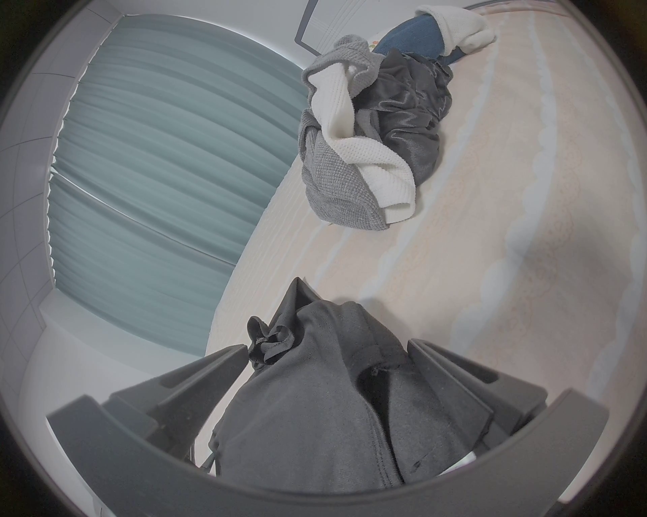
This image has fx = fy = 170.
Estimate the camera's range to point (280, 248). [millimetres]
=> Roughly 396 mm
Estimate the camera's range to point (161, 264). [millimetres]
=> Roughly 1233 mm
Estimate the camera's range to point (370, 264). [millimetres]
=> Roughly 153 mm
Estimate the camera's range to point (190, 205). [millimetres]
=> Roughly 1148 mm
Estimate the camera's range to point (434, 367). [millimetres]
=> Roughly 62 mm
Estimate the camera's range to point (256, 161). [millimetres]
=> Roughly 1179 mm
